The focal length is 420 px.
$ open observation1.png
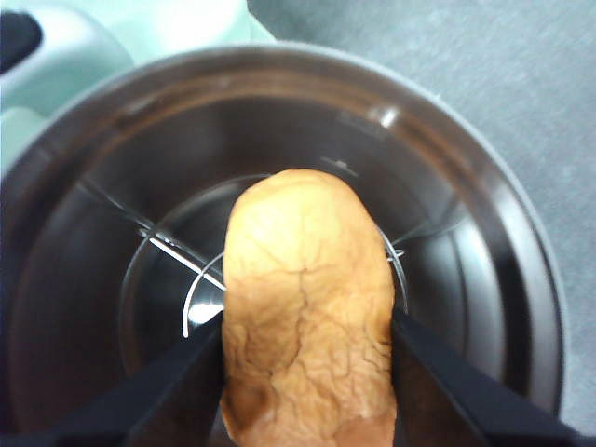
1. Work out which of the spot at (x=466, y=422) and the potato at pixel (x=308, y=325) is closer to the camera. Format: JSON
{"value": "spot at (x=466, y=422)"}
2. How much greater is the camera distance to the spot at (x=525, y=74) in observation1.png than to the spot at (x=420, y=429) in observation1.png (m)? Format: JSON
{"value_m": 0.185}
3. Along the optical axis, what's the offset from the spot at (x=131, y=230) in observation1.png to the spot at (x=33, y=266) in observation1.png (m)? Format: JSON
{"value_m": -0.028}
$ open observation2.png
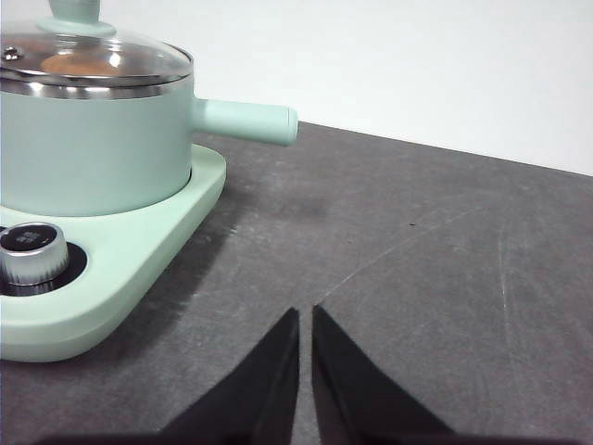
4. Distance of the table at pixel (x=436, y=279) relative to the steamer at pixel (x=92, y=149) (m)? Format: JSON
{"value_m": 0.293}
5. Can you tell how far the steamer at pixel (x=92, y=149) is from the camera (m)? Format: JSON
{"value_m": 0.261}
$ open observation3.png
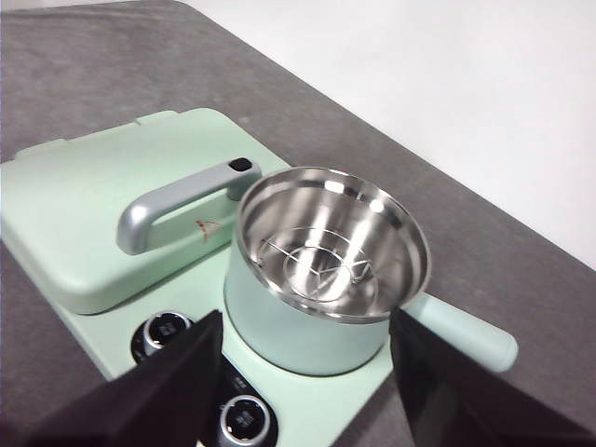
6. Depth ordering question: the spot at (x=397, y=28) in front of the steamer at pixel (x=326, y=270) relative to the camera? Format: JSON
{"value": false}
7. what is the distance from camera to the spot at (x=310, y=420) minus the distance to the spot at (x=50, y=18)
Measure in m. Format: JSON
{"value_m": -0.433}
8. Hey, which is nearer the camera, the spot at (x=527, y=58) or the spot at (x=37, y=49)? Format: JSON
{"value": "spot at (x=527, y=58)"}
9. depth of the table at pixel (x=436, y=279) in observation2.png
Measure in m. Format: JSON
{"value_m": 0.377}
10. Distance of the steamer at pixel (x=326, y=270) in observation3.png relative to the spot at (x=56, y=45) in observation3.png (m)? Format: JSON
{"value_m": 0.618}
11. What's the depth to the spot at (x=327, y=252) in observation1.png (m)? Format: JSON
{"value_m": 0.103}
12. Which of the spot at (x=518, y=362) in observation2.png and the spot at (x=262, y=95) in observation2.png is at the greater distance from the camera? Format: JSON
{"value": "spot at (x=262, y=95) in observation2.png"}
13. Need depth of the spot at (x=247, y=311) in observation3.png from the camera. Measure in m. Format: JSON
{"value_m": 0.317}
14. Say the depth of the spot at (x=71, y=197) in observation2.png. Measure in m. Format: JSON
{"value_m": 0.272}
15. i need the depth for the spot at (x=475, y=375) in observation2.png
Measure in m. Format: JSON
{"value_m": 0.288}
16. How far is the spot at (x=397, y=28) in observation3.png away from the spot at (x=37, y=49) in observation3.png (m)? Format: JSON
{"value_m": 0.566}
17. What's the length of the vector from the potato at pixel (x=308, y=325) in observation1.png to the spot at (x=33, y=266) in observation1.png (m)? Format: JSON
{"value_m": 0.077}
